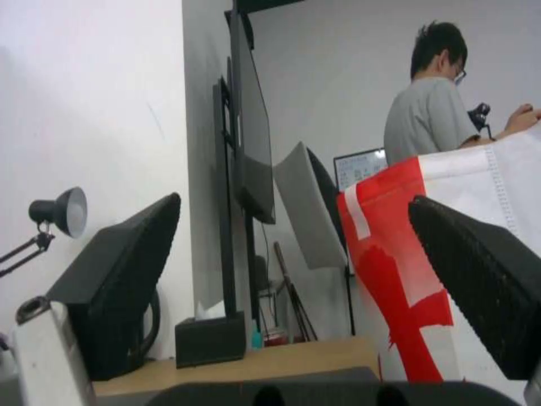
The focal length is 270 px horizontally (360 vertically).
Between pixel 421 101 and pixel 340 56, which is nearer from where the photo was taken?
pixel 421 101

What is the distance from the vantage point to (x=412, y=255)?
12.91 inches

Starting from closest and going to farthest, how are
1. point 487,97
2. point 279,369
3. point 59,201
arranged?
point 279,369
point 59,201
point 487,97

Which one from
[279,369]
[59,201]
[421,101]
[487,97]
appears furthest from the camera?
[487,97]

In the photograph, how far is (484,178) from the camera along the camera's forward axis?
12.84 inches

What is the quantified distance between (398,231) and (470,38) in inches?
135.73

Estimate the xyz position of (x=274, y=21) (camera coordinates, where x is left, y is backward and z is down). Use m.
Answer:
(0.007, -3.317, -1.652)

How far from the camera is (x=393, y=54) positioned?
3.010 metres

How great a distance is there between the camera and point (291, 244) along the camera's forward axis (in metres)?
2.967

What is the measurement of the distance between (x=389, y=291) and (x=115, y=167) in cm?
103.9

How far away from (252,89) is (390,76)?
232.2cm

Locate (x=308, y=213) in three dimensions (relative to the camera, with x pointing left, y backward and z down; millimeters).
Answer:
(-234, -1892, 59)

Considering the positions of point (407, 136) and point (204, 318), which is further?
point (407, 136)

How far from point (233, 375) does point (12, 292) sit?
0.946 metres

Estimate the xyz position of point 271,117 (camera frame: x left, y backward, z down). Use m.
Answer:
(0.038, -3.187, -0.744)

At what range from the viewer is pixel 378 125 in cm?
294.7

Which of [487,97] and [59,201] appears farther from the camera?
[487,97]

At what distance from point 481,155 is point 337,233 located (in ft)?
4.871

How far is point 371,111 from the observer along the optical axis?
9.774ft

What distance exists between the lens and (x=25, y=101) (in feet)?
3.632

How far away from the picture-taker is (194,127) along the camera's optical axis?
1.092 m

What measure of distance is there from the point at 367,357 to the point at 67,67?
1.358m

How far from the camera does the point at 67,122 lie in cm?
107.8
